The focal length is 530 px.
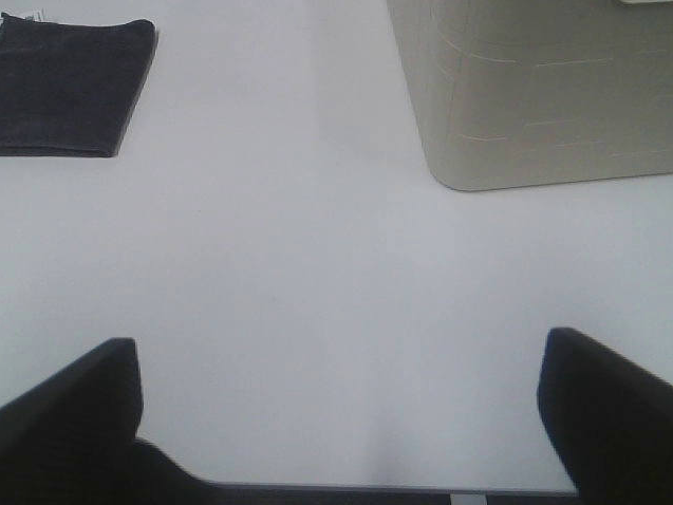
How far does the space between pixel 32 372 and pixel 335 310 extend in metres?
0.20

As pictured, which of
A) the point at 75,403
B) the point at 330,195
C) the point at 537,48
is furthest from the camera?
the point at 330,195

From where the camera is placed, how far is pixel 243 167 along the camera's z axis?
17.18 inches

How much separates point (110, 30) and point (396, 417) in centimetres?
46.4

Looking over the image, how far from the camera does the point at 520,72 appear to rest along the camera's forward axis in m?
0.31

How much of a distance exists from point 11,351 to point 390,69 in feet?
1.28

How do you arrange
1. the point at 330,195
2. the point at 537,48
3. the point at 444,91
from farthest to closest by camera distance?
the point at 330,195 > the point at 444,91 > the point at 537,48

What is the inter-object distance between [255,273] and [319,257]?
0.158ft

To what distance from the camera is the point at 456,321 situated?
1.186 feet

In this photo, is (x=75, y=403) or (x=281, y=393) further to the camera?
(x=281, y=393)

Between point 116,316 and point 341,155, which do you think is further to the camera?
point 341,155

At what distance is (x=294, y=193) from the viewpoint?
422 millimetres

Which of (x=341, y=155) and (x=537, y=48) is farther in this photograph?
(x=341, y=155)

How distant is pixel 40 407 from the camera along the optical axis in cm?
8.8

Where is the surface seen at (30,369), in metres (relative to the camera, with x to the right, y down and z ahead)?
(-0.195, 0.074, 0.342)

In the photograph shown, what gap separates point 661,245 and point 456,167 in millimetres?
161

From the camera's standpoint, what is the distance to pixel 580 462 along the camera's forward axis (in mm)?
107

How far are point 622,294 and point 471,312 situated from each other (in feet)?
0.35

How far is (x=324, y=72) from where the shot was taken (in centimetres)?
50.2

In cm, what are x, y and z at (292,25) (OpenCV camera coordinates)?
(-4.6, -23.4, 54.1)

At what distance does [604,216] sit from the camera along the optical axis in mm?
411

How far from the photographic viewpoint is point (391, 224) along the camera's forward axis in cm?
40.6

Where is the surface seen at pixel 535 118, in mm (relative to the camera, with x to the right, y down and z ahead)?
(131, -88, 349)
